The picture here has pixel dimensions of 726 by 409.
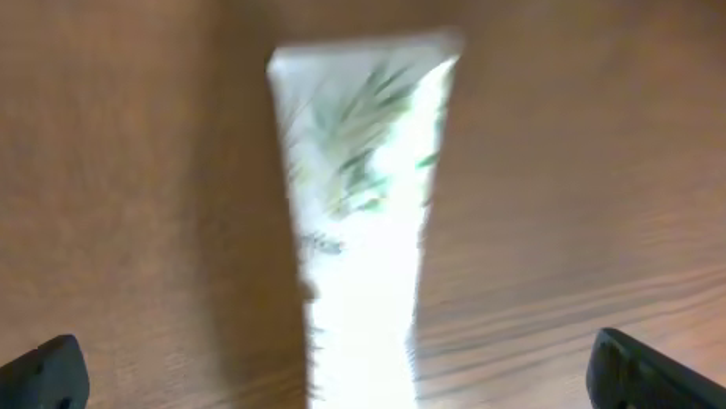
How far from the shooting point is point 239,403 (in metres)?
0.212

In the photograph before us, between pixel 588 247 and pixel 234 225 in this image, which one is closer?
pixel 234 225

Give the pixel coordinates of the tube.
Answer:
[363, 195]

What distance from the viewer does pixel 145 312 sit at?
7.46 inches

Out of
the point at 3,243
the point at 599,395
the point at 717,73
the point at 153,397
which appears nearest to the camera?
the point at 599,395

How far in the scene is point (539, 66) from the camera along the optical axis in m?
0.278

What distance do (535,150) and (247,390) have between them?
191mm

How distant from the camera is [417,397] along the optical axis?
0.849 ft

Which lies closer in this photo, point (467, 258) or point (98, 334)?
point (98, 334)

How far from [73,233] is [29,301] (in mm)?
26

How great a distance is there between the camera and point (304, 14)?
20.8cm

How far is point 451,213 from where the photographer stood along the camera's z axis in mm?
258

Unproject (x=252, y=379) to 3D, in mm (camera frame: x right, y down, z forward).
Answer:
(-46, 73, 214)

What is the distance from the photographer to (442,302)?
0.261 meters

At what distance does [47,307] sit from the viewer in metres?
0.173

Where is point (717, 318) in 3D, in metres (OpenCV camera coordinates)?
(0.265, 0.085, 0.394)

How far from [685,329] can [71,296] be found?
39.0cm

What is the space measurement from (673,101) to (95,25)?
344mm
